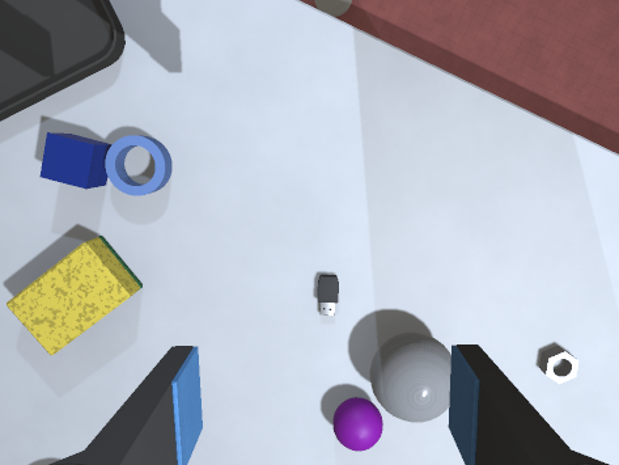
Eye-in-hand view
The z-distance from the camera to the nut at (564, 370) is 419 millimetres.
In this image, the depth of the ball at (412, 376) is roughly 359 millimetres.
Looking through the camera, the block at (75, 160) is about 367 millimetres away.
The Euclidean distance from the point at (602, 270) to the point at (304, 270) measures 252 millimetres.
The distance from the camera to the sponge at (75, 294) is 388 millimetres.
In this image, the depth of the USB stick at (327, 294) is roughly 409 millimetres.
